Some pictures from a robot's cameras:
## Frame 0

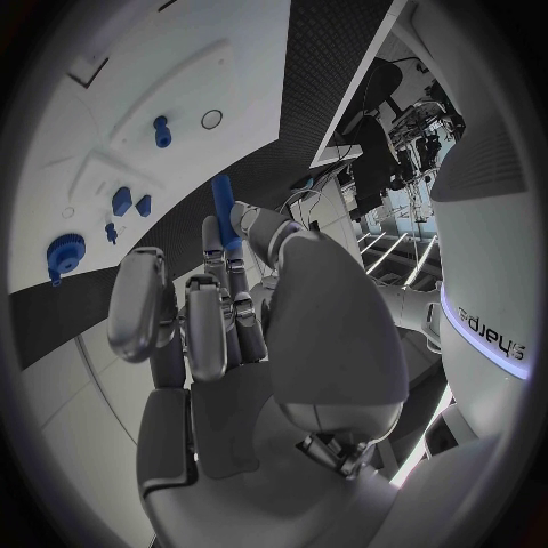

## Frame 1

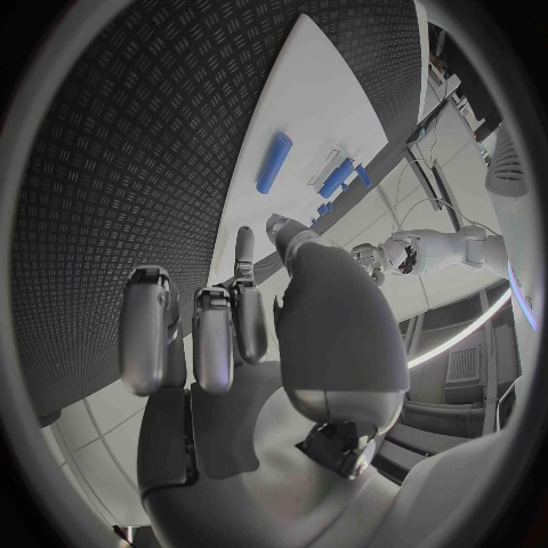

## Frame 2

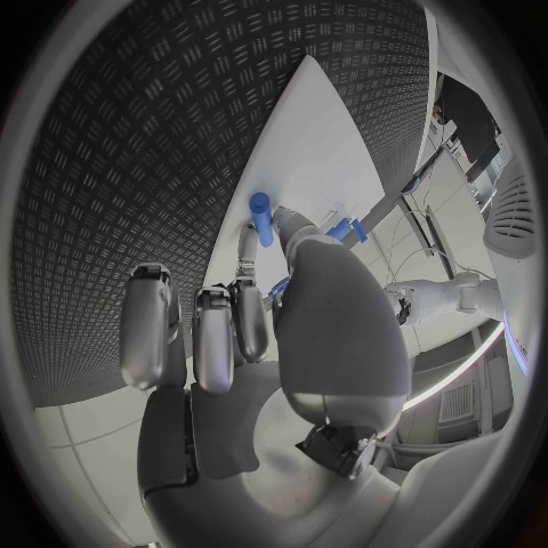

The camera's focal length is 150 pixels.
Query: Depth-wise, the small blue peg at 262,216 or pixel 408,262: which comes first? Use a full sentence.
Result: Between the small blue peg at 262,216 and pixel 408,262, the lens is nearest to the small blue peg at 262,216.
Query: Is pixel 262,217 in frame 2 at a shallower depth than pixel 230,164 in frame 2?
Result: no
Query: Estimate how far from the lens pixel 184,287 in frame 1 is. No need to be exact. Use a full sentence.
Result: The range from the camera to pixel 184,287 in frame 1 is 0.24 meters.
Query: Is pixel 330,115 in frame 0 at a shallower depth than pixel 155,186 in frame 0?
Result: no
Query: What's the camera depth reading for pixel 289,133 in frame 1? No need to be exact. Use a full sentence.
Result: The distance from the camera to pixel 289,133 in frame 1 is 0.11 meters.
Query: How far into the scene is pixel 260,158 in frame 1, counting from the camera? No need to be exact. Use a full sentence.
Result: Pixel 260,158 in frame 1 has a depth from the camera of 0.12 meters.
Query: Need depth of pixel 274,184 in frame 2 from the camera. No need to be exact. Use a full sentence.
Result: Measured from the camera, pixel 274,184 in frame 2 is 0.10 meters away.
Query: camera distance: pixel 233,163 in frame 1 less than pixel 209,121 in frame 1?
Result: no
